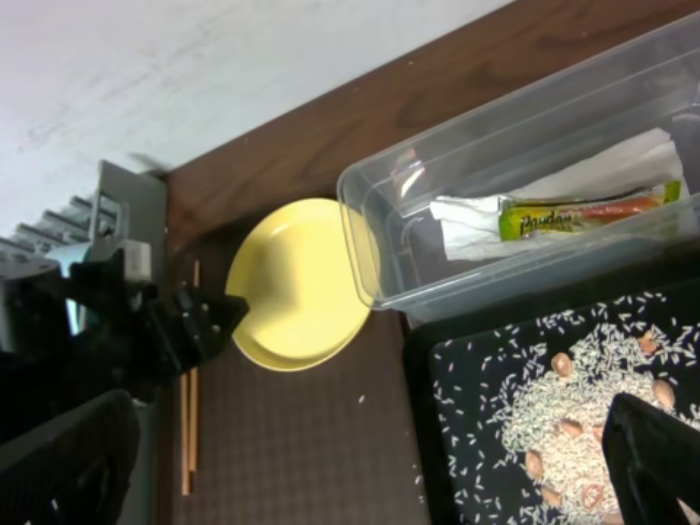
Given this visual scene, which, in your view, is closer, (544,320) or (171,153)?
(544,320)

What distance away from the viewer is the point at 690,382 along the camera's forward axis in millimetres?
326

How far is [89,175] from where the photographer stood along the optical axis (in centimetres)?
67.0

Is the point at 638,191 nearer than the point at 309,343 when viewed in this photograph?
Yes

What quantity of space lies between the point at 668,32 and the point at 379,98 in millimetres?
295

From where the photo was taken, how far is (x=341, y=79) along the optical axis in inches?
22.78

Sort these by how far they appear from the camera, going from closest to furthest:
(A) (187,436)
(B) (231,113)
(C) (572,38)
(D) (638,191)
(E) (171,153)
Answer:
(D) (638,191), (C) (572,38), (A) (187,436), (B) (231,113), (E) (171,153)

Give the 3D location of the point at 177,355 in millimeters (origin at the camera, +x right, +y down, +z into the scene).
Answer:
(-140, 75, 387)

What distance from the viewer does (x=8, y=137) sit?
590 millimetres

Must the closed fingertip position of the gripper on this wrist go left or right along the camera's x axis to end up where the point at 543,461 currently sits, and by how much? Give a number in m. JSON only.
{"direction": "right", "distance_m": 0.143}

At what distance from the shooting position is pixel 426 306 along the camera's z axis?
37.2 centimetres

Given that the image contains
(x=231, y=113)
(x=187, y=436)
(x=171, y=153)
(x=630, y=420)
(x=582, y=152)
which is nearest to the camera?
(x=630, y=420)

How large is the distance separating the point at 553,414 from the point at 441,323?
0.114m

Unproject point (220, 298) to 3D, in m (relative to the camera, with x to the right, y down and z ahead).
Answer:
(-0.118, 0.033, 0.440)

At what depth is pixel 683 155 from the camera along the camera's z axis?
0.373m

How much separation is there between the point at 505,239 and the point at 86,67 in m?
0.477

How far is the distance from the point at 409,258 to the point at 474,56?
24.1 cm

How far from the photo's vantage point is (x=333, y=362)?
1.513 ft

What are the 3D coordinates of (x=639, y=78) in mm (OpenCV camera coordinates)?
(232, -148, 368)

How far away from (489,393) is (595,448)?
86 mm

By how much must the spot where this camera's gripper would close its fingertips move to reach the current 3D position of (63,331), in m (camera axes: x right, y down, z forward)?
(-0.204, 0.014, 0.243)

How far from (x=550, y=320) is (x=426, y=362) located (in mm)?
111

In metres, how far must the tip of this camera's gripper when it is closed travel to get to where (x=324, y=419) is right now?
0.370

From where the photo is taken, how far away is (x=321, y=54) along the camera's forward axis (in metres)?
0.542

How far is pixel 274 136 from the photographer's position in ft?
1.999

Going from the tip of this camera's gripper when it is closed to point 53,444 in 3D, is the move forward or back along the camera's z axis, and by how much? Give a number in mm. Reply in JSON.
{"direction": "back", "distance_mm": 22}

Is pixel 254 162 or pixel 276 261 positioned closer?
pixel 276 261
